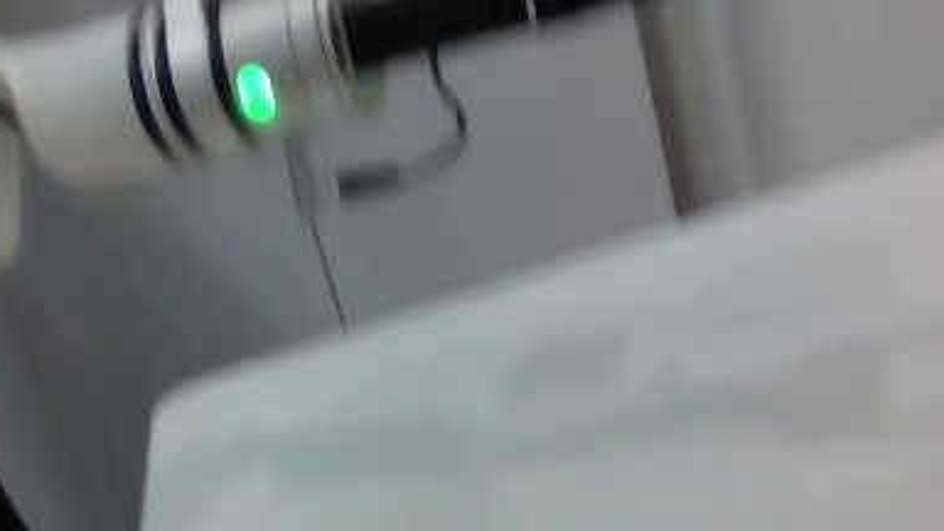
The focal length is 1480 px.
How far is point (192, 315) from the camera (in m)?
1.563
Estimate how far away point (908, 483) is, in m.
0.531
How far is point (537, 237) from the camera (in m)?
1.453
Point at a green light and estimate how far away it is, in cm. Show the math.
Pixel: (254, 89)
Edges: (248, 64), (263, 123)
Span in pixels = √((263 − 248)² + (123 − 64)²) = 61 px
Real span ≈ 2.3 cm
Depth = focal length × real span / span in pixels = 1480 × 2.3 / 61 = 55.8 cm
